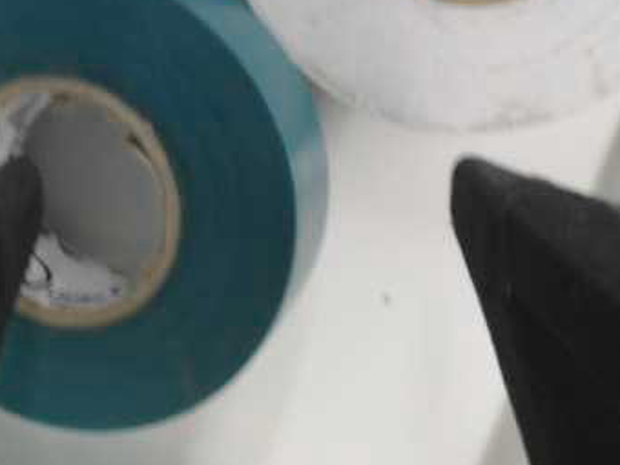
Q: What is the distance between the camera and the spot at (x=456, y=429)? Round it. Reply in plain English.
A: Somewhere near 21 cm.
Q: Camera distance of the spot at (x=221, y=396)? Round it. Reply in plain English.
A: Estimated at 20 cm.
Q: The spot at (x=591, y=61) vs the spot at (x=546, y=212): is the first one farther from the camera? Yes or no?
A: Yes
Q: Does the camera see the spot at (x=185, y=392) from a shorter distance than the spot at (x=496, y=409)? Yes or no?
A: Yes
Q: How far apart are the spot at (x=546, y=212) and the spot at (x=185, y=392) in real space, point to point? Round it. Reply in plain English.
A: My estimate is 6 cm.
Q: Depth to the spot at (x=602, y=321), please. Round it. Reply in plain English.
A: 12 cm, roughly.
